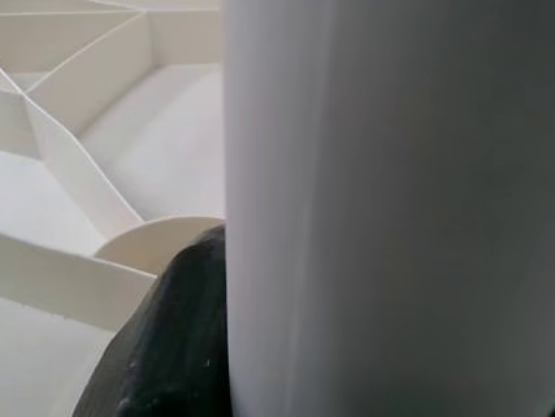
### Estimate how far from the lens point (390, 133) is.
1.8 inches

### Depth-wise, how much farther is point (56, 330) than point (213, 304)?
3.1 inches

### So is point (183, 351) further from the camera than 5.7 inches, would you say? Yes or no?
no

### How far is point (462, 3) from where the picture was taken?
1.5 inches

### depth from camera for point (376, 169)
1.8 inches

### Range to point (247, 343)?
2.3 inches

